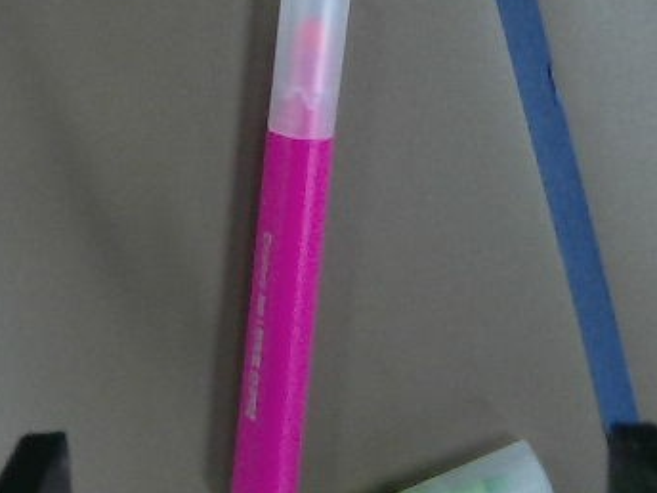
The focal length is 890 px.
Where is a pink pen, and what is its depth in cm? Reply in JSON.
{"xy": [312, 23], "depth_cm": 19.4}
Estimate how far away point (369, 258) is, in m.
0.217
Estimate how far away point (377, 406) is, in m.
0.224
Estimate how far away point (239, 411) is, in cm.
21.3
